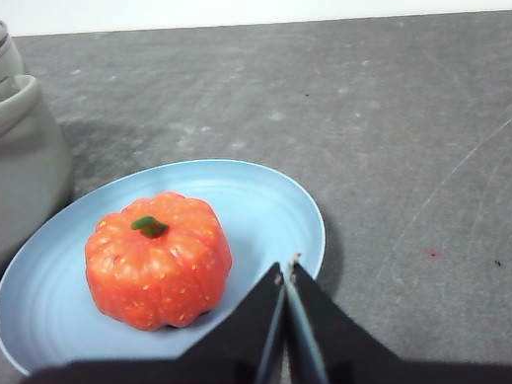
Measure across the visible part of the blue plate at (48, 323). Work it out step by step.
True size ≈ 19.9 cm
Edge pixels: (2, 350), (294, 181)
Apparent size = √((294 − 2)² + (350 − 181)²) = 337 px
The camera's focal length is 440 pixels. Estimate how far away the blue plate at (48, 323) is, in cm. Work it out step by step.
Depth = focal length × true size / apparent size = 440 × 19.9 / 337 = 26.0 cm
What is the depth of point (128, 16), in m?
0.821
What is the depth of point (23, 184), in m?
0.292
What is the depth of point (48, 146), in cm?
31.9
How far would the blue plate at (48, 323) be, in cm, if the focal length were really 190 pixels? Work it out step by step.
Depth = focal length × true size / apparent size = 190 × 19.9 / 337 = 11.2 cm
